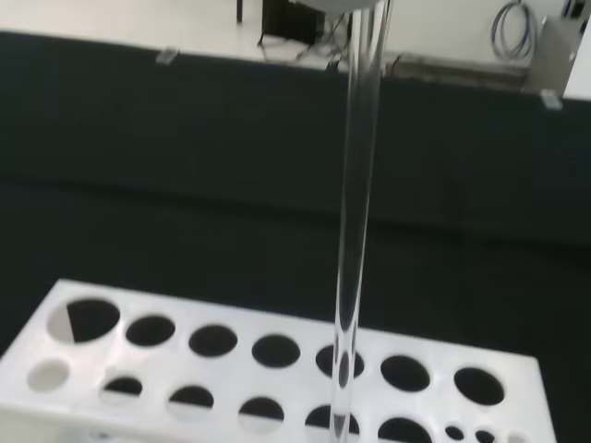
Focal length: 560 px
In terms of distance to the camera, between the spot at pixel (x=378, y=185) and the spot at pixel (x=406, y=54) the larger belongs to the spot at pixel (x=406, y=54).
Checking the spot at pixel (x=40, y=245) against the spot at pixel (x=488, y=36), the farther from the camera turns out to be the spot at pixel (x=488, y=36).
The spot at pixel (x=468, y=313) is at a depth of 404 mm.
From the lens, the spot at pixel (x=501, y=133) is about 640 mm away.
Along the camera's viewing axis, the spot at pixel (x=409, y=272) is 434 mm out.
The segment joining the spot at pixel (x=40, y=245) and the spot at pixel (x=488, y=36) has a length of 2447 mm.
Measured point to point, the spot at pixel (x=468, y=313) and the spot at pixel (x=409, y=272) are 54 mm apart.
